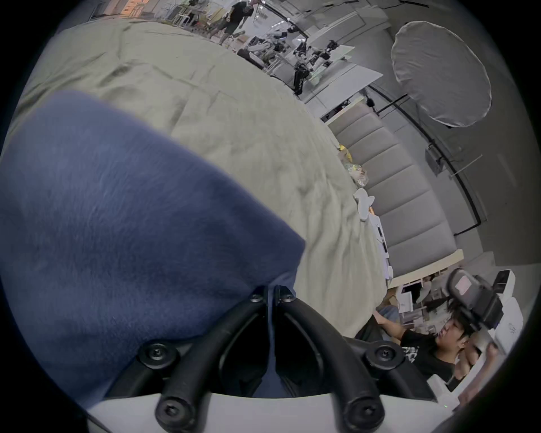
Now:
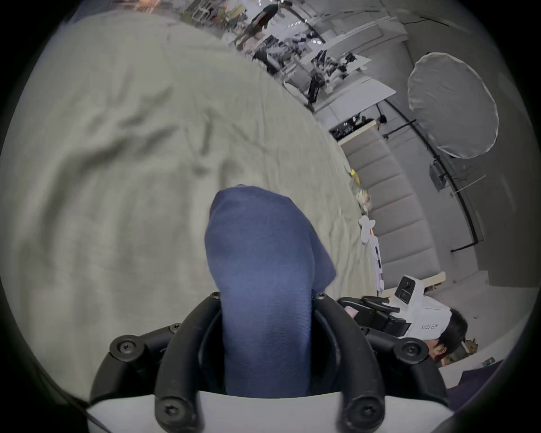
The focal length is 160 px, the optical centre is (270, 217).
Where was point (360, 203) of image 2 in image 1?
[353, 177]
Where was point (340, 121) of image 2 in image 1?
[328, 109]
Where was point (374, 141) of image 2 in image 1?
[362, 116]
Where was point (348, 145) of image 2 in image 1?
[335, 124]
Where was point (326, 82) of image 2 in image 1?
[310, 71]
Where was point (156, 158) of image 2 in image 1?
out of view
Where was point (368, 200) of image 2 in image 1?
[363, 173]
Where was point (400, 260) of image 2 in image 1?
[409, 242]
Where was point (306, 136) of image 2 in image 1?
[275, 98]
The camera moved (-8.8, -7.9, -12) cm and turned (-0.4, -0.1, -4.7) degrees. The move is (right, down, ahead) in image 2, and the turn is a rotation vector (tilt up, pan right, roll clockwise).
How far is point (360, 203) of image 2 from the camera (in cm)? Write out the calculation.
Match in image 1: (353, 177)
Lens distortion: too large to triangulate
Depth ≈ 79.4 cm
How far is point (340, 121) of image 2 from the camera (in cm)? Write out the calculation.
Match in image 1: (328, 109)
Lens distortion: too large to triangulate
Depth ≈ 233.8 cm
